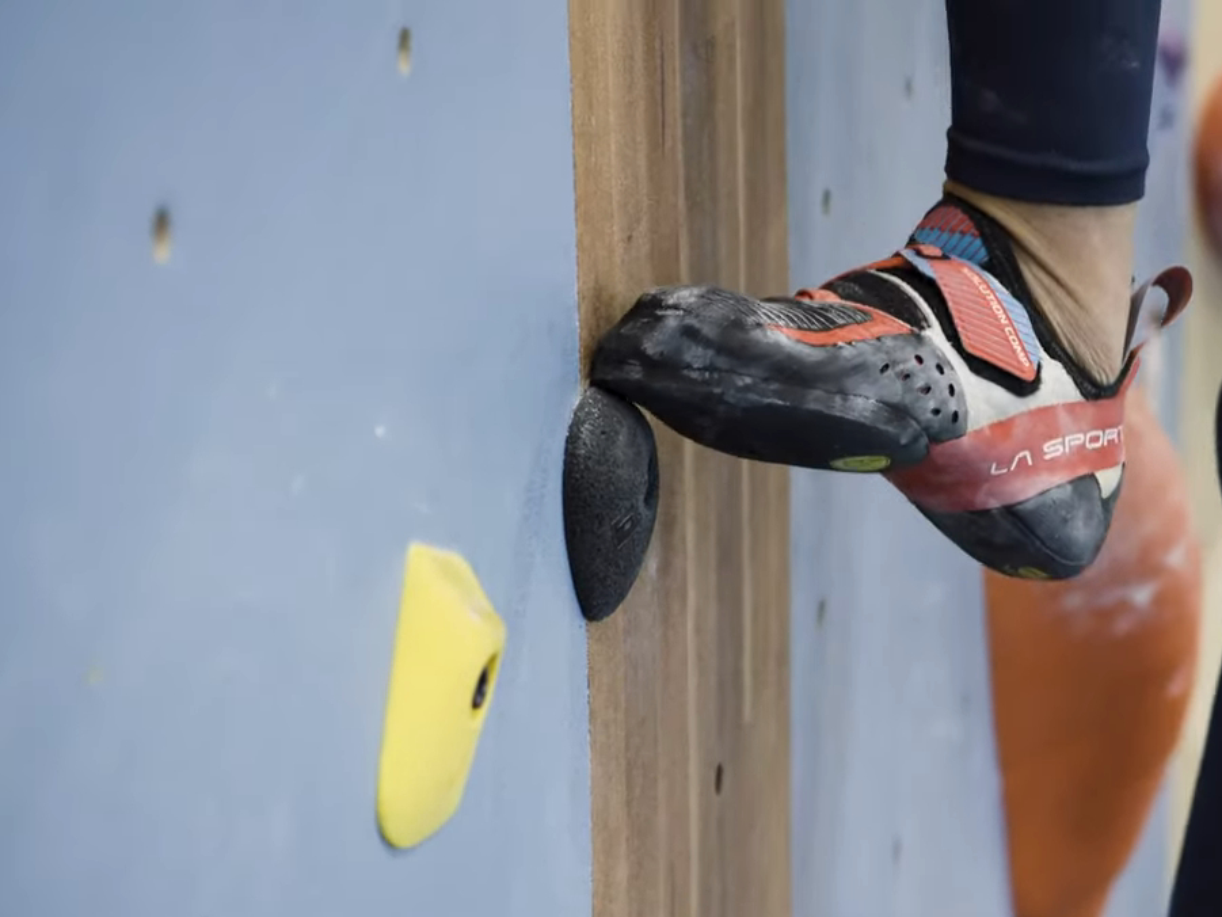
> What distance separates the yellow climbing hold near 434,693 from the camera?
~100.9 cm
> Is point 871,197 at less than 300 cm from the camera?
yes
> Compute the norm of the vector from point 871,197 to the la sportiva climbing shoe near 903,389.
~41.0 cm
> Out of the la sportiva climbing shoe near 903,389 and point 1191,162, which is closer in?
the la sportiva climbing shoe near 903,389
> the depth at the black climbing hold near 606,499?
~113.6 cm
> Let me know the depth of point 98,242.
~81.8 cm
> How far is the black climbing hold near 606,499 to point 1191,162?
~72.4 cm
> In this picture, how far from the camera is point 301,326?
~90.6 cm
